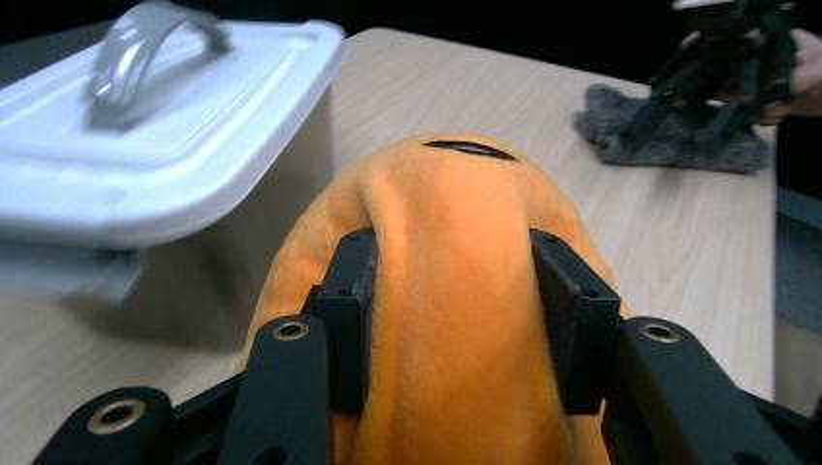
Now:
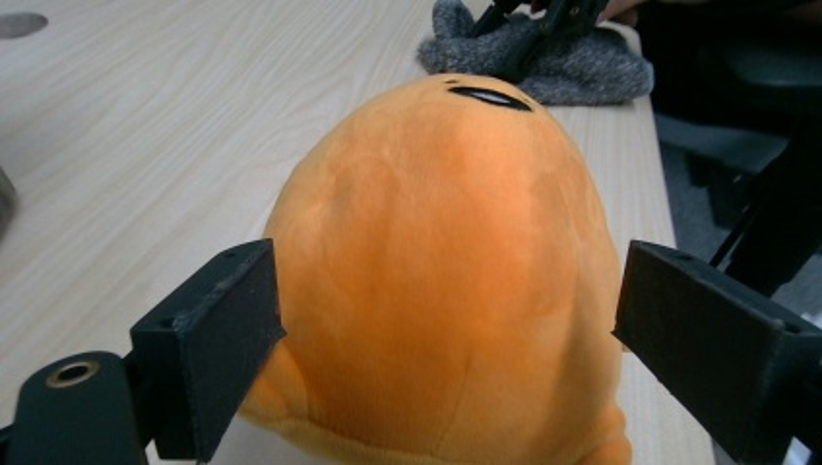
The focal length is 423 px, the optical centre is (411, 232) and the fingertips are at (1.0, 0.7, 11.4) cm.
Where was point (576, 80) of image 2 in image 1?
[699, 149]
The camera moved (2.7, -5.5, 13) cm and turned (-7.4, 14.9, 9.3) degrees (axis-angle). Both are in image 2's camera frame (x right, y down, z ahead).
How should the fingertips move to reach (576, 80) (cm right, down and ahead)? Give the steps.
Same point in image 1: (699, 149)
Lens distortion: small, but the parallax is too slight for a reliable depth
Estimated depth: about 32.2 cm
Right of the camera: about 12.7 cm
Down from the camera: about -11.7 cm
From the fingertips = (right, down, depth) - fingertips = (12.7, -11.7, 32.2) - (1.0, 0.7, 11.4) = (11.7, -12.4, 20.8) cm
If I closed now, would that point be between the fingertips? no
